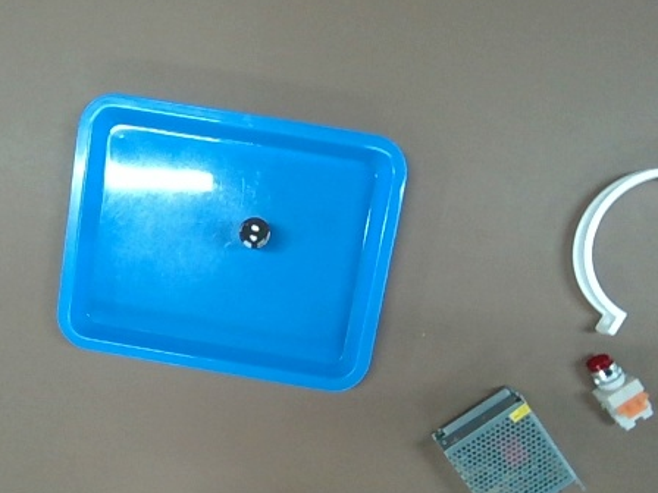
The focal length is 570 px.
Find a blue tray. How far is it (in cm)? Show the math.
Pixel: (219, 341)
Endpoints: (67, 216), (389, 269)
Size in the image = sqrt((389 - 67)**2 + (269 - 216)**2) = 326 px
Actual size ~ 33.6 cm
Distance from the camera = focal length * actual size / size in the image = 570 * 33.6 / 326 = 58.7 cm
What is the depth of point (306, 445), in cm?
64.2
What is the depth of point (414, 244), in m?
0.607
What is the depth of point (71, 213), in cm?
58.8
